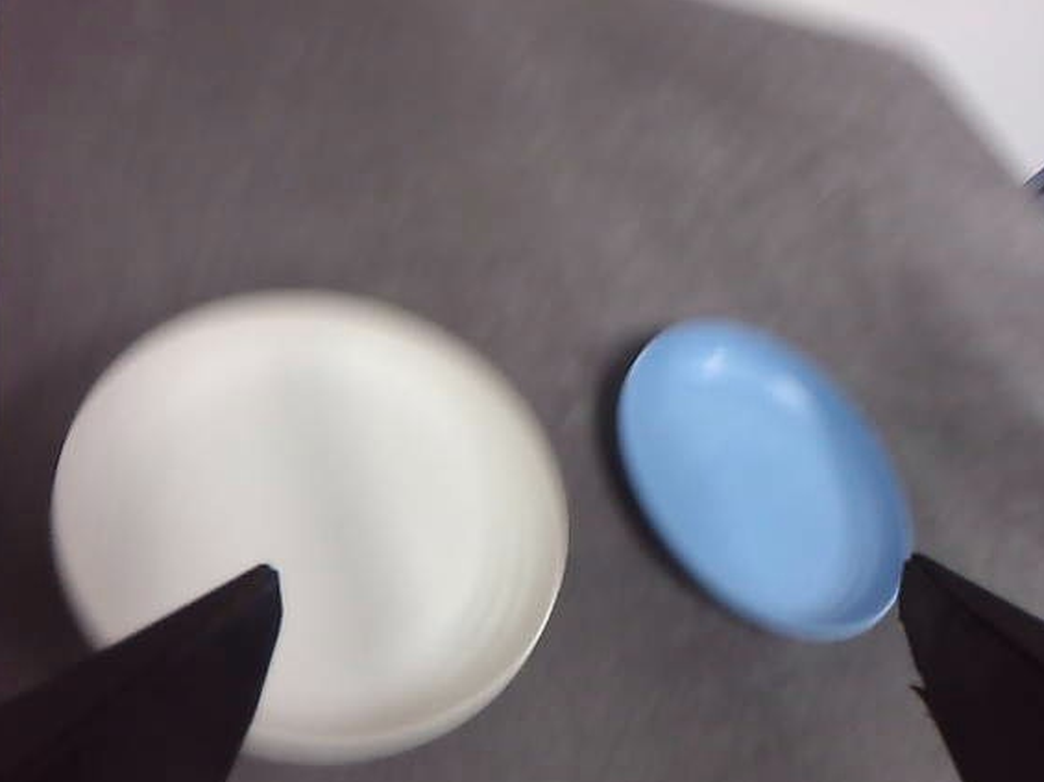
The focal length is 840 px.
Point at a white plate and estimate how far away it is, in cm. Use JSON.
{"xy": [315, 435], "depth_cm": 38.9}
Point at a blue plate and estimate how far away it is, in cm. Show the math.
Pixel: (762, 477)
Opposite edges: (639, 354), (890, 605)
Size in the image = √((890 − 639)² + (605 − 354)²) = 355 px
True size ≈ 20.0 cm
Distance = focal length × true size / size in the image = 840 × 20.0 / 355 = 47.3 cm
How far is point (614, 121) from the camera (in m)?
0.668
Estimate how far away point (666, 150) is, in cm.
68.0
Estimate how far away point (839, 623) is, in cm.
45.2
